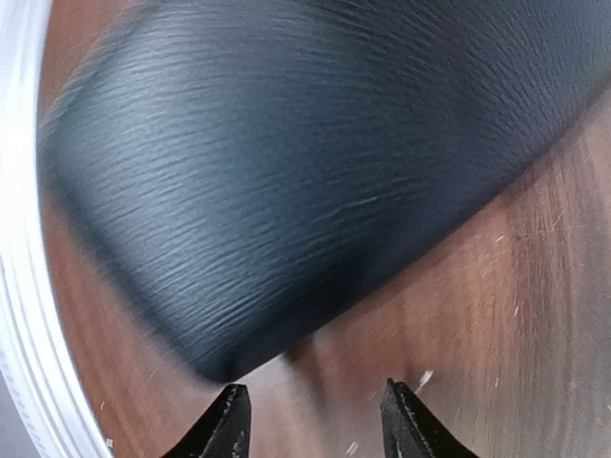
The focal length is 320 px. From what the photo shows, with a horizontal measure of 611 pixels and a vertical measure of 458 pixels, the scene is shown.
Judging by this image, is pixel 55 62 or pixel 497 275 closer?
pixel 497 275

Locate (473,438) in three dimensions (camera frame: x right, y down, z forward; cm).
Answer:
(6.6, 8.5, 10.0)

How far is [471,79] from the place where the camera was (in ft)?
0.263

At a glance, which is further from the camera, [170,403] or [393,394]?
[170,403]

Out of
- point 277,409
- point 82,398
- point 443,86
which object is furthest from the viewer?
point 82,398

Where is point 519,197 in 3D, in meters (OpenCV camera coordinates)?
(0.069, -0.010, 0.091)

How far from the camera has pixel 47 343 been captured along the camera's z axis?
14.6 cm

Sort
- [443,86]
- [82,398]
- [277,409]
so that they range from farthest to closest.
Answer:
[82,398]
[277,409]
[443,86]

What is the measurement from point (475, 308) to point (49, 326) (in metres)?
0.220

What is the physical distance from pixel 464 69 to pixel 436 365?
98 mm

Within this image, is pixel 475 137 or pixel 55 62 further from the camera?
pixel 55 62

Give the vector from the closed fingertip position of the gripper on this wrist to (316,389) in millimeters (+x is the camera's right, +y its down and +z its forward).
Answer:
(1, 6, 19)

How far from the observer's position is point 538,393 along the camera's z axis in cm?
9.3

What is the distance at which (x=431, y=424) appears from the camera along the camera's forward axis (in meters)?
0.065

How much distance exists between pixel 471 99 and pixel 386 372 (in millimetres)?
94

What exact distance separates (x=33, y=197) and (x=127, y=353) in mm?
105

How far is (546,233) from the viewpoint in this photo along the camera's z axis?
0.090 m

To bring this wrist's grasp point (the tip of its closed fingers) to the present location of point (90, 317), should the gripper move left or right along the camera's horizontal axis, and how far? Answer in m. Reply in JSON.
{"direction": "left", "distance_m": 0.113}

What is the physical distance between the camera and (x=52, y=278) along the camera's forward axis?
0.454 ft

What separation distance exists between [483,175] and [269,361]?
0.098m

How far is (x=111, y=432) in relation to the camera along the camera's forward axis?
0.467ft

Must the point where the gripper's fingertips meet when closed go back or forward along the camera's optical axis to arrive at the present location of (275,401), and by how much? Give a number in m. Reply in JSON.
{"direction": "forward", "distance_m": 0.023}

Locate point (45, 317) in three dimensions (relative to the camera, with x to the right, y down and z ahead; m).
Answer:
(-0.159, 0.054, 0.144)

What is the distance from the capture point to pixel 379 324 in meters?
0.104

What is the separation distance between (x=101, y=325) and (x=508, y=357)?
0.585 ft

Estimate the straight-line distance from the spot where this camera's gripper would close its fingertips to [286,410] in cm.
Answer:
3.1

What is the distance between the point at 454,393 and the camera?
3.95 inches
